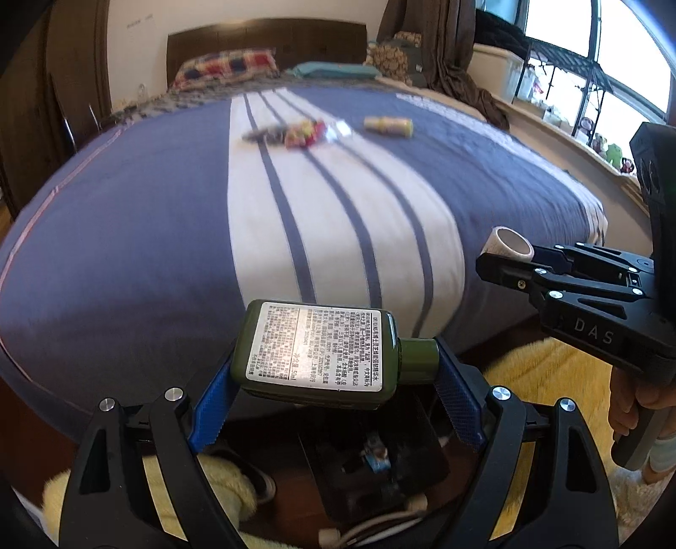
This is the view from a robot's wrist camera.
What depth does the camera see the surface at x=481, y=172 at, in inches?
12.0 inches
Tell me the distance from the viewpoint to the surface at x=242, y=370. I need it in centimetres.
8.8 centimetres
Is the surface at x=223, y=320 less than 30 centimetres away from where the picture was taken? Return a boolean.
true
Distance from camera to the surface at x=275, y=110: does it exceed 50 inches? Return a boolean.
false
